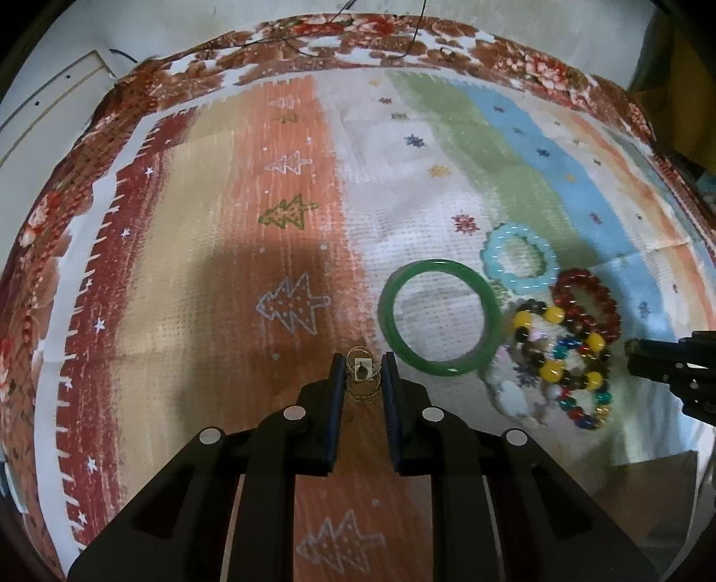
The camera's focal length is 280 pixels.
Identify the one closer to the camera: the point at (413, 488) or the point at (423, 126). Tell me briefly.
Going with the point at (413, 488).

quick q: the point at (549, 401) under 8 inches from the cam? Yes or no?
yes

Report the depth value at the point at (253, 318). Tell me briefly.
5.9 inches from the camera.

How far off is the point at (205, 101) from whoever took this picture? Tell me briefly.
12.1 inches.

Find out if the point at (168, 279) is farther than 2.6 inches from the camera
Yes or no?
yes

